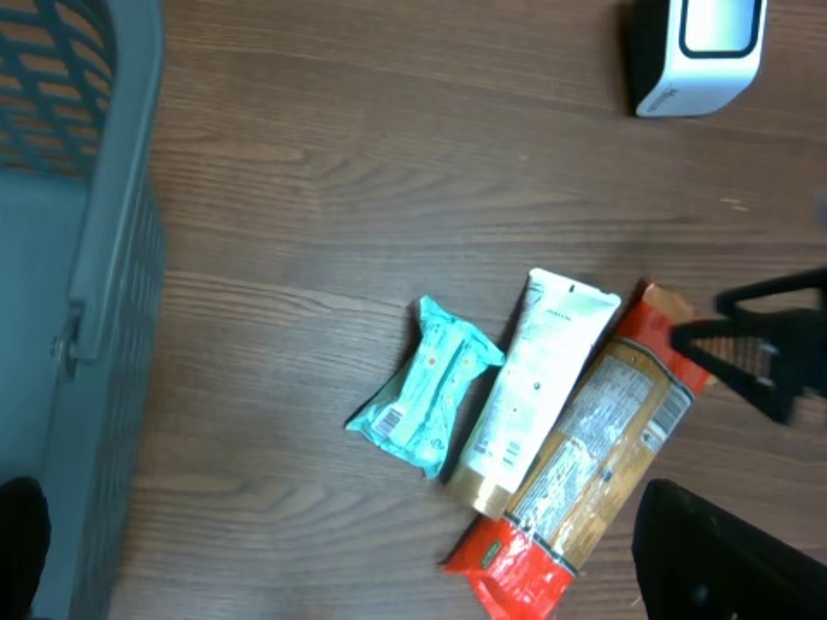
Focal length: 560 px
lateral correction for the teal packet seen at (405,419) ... Right: 2.2 inches.
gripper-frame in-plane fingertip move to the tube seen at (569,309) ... Right: 7.7 inches, down: 5.1 inches.
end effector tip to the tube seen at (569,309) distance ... 16.5 inches.
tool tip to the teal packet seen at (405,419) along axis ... 11.4 inches.
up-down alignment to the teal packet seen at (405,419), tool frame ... Down: 7.8 inches.
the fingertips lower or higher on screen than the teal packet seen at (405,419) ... Lower.
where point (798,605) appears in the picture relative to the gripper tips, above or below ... Below.
